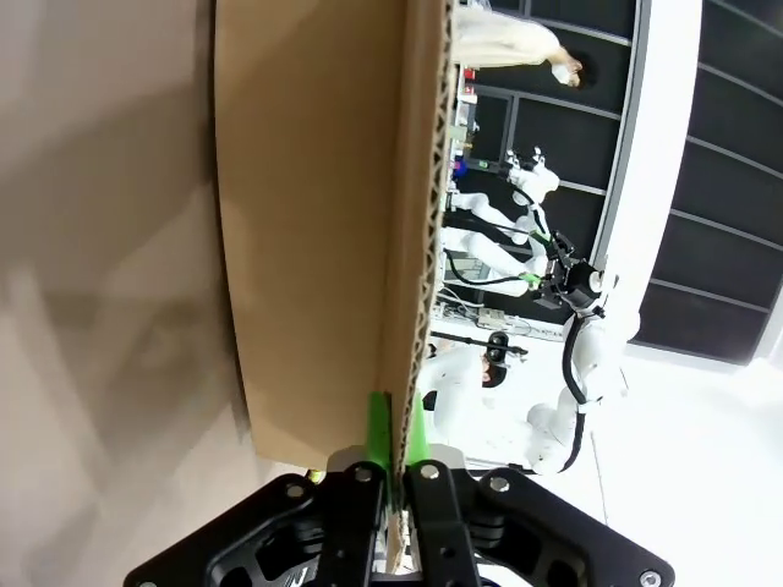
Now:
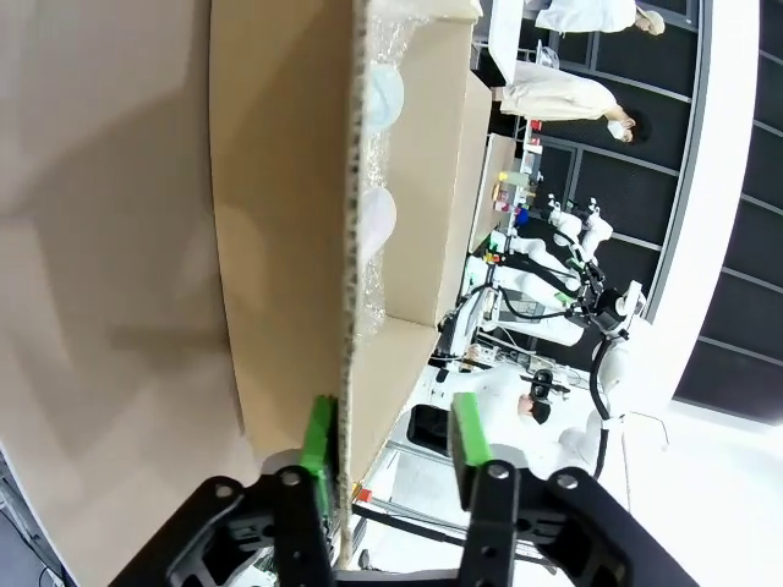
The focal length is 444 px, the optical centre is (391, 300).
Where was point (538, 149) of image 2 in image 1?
[473, 99]
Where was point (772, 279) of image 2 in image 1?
[723, 219]
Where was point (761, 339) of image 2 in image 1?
[714, 279]
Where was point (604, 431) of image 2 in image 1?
[581, 414]
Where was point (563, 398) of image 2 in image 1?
[521, 360]
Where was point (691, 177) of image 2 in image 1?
[634, 121]
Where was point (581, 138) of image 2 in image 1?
[518, 86]
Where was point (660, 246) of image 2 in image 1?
[604, 190]
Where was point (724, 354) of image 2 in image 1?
[678, 295]
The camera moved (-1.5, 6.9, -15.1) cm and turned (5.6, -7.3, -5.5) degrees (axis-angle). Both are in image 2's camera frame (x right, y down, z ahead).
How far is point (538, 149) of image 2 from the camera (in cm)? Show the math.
Match in image 1: (473, 99)
Lens distortion: too large to triangulate
Estimated depth: about 444.4 cm
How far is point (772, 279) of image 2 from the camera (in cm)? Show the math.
Match in image 1: (723, 219)
Lens distortion: too large to triangulate
Estimated depth: about 359.2 cm
